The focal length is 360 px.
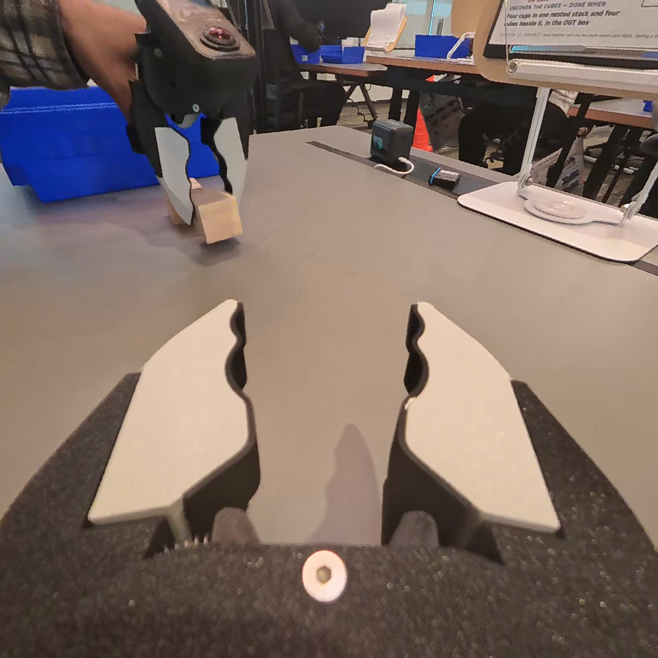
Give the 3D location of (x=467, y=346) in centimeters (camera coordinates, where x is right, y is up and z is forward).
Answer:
(4.0, -0.5, 10.3)

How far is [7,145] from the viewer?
400 millimetres

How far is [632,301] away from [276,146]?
641 millimetres

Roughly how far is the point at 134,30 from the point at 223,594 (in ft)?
1.266

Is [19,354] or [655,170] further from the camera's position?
[655,170]

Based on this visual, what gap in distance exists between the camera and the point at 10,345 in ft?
0.838

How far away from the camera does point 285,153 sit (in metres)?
0.680

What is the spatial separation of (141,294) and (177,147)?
13.3 cm

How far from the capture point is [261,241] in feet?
1.298

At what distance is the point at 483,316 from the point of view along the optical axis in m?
0.302

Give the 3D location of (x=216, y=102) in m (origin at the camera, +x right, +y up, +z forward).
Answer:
(-0.097, 0.196, 0.306)

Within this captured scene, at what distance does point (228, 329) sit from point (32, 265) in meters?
0.350

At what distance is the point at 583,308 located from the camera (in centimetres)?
31.6

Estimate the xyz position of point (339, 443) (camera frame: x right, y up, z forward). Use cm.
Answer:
(0.6, -6.6, 20.4)

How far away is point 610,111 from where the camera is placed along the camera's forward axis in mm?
1294

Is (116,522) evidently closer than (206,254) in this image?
Yes

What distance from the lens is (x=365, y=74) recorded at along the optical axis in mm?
2188

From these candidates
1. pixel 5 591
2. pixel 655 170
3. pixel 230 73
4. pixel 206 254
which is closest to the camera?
pixel 5 591

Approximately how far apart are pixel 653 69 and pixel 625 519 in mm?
461

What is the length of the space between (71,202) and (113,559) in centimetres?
54.4

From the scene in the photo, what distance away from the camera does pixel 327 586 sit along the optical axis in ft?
0.171

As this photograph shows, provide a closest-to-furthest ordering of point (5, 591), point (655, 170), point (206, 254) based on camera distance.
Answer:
point (5, 591) < point (206, 254) < point (655, 170)

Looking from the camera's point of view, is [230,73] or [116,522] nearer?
[116,522]
